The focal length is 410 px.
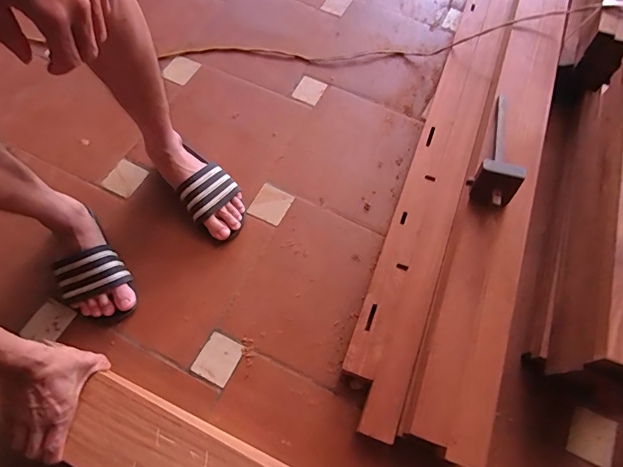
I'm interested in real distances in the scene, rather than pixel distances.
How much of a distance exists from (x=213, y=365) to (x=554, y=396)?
58.9 centimetres

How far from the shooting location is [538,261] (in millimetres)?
783

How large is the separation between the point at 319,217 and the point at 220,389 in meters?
0.36

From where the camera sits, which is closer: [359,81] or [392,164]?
[392,164]

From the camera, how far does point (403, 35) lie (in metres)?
1.01

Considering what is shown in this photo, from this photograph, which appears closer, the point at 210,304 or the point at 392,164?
the point at 210,304

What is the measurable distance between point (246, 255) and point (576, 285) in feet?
1.87

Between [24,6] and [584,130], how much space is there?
2.989 feet

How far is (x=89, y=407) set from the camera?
1.877 ft

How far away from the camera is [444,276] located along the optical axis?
67.9 centimetres

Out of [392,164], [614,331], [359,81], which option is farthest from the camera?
[359,81]

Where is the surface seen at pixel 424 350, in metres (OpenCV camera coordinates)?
(0.173, 0.179, 0.607)

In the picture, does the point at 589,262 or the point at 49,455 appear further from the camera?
the point at 589,262

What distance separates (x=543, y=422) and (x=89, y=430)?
70.3 centimetres

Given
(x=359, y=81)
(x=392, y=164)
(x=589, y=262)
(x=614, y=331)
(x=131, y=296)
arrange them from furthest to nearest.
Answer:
1. (x=359, y=81)
2. (x=392, y=164)
3. (x=131, y=296)
4. (x=589, y=262)
5. (x=614, y=331)

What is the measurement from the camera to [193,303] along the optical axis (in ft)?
2.46

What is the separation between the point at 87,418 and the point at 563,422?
0.74m

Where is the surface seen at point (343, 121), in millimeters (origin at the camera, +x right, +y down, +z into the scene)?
(73, -251, 910)

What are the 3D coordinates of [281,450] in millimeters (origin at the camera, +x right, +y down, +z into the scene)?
(-47, 344, 643)

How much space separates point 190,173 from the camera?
771 mm

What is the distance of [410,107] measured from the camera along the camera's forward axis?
3.059 ft

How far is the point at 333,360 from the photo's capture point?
699 millimetres

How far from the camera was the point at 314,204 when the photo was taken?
83.0 centimetres
